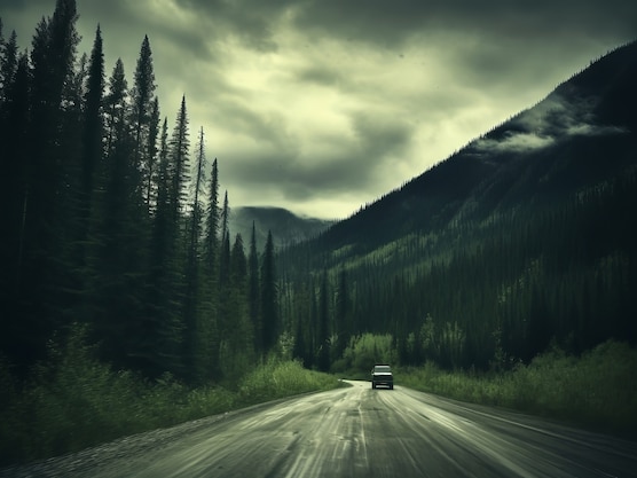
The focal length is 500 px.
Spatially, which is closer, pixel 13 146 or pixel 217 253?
pixel 13 146

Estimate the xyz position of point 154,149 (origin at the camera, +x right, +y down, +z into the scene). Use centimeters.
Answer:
(-1450, -787, 4405)

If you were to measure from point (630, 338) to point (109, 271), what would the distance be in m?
54.7

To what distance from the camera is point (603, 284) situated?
7529 centimetres

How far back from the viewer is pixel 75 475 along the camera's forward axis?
7694mm

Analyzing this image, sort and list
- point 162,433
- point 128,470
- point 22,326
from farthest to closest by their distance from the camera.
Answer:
point 22,326
point 162,433
point 128,470

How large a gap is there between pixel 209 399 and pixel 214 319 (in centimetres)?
3394

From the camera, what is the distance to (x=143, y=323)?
3121 cm

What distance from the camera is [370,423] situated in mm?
15195

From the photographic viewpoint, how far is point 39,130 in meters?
30.3

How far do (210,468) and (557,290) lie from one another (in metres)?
81.2

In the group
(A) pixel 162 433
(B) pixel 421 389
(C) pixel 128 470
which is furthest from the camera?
(B) pixel 421 389

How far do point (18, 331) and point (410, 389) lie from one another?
31720 mm

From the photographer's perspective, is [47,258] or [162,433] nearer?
[162,433]

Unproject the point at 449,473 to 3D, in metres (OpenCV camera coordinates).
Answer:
(2.02, 3.62, 7.77)

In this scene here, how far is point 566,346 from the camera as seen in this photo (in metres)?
63.9

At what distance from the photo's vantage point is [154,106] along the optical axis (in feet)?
167

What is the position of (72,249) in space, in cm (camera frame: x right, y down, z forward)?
(-1483, 62, 3008)

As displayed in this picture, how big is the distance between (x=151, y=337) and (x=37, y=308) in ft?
25.4

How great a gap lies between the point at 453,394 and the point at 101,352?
22.6 m

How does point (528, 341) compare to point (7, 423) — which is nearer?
point (7, 423)

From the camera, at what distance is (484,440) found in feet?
37.4

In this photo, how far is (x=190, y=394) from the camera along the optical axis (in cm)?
2350
